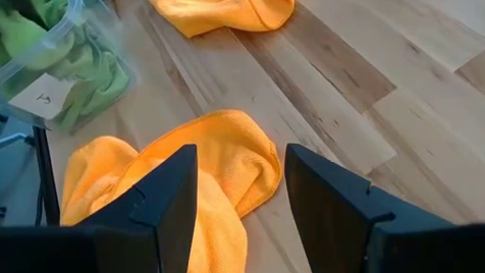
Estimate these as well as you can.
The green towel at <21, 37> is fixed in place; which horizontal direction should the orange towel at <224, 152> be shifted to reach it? left
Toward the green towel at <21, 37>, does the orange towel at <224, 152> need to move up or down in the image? up
